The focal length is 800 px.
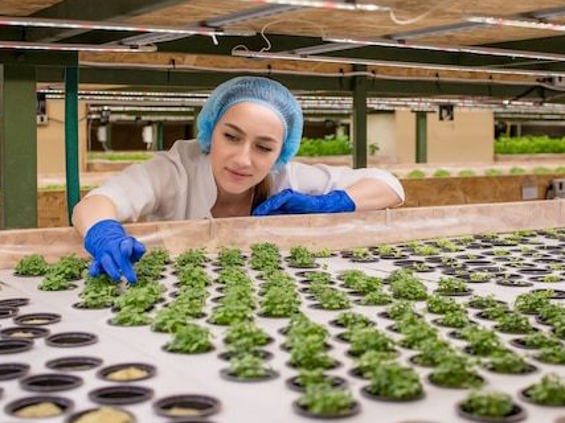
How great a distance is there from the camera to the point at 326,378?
1.78m

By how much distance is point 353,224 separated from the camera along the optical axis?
13.8 ft

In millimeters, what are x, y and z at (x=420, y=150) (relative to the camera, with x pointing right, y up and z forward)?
(2519, 1125, 14665)

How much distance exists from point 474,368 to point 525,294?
86 cm

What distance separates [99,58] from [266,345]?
4.17m

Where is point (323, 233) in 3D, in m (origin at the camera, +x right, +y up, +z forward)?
(0.21, -0.11, 4.08)

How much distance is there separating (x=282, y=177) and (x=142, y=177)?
92 centimetres

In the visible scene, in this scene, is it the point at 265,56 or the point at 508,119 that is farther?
the point at 508,119

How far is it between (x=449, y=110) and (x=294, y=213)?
7313 mm

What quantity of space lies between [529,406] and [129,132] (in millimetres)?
25741

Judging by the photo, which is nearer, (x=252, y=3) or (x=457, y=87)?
(x=252, y=3)

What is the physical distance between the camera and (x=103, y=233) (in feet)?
10.3

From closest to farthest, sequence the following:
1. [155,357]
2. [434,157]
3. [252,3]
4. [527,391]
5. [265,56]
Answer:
1. [527,391]
2. [155,357]
3. [252,3]
4. [265,56]
5. [434,157]

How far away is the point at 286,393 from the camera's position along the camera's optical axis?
1.72 metres

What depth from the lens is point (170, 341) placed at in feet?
6.93

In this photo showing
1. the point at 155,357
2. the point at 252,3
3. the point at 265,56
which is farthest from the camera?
the point at 265,56

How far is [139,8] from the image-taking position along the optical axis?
9.63 ft

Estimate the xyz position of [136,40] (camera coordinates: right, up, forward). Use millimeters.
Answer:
(-733, 862, 4021)

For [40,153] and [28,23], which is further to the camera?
[40,153]

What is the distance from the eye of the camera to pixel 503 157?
17.0 m

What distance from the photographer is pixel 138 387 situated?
1754mm

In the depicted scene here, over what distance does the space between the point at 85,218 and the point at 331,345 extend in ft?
5.44

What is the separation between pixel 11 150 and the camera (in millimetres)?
4518
